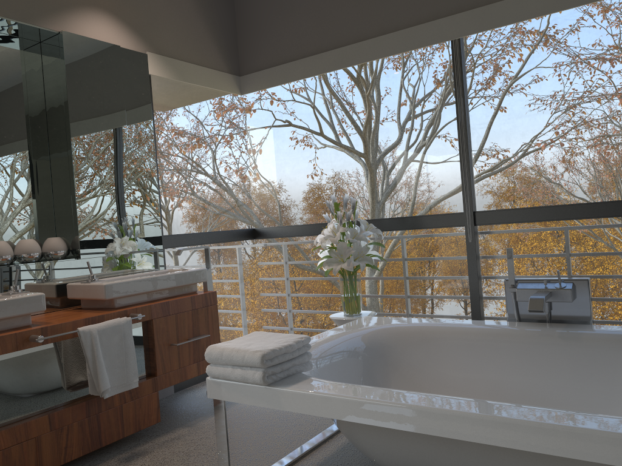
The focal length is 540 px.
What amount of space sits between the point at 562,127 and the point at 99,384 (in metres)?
4.22

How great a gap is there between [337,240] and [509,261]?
99 centimetres

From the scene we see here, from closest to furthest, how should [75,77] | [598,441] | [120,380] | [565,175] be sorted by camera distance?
[598,441] → [120,380] → [75,77] → [565,175]

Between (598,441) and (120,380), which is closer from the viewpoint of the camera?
(598,441)

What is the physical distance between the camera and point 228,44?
14.2 feet

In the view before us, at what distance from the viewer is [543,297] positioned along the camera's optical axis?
2.51 metres

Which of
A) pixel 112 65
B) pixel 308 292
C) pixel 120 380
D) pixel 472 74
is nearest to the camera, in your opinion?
pixel 120 380

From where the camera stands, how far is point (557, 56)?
16.2ft

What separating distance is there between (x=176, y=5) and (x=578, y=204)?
3.02 metres

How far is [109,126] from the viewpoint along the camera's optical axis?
3.34 metres

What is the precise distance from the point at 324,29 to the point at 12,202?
94.4 inches

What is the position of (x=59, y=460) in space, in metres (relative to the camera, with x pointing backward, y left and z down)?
(-2.49, 1.16, 1.08)

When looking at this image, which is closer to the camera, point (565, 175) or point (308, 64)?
point (308, 64)

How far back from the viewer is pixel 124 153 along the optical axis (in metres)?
3.42

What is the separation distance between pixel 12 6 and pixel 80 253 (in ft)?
4.56

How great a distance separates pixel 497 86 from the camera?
17.1ft

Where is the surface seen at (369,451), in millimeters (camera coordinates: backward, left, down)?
(-2109, -229, 876)

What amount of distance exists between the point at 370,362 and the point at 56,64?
8.14ft

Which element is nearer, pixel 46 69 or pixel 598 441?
pixel 598 441

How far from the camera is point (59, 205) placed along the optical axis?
3.22 m

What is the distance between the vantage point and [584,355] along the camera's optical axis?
2393 millimetres

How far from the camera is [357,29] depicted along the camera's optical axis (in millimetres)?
3803

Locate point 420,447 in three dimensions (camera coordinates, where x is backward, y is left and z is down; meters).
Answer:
(-1.93, -0.39, 0.79)
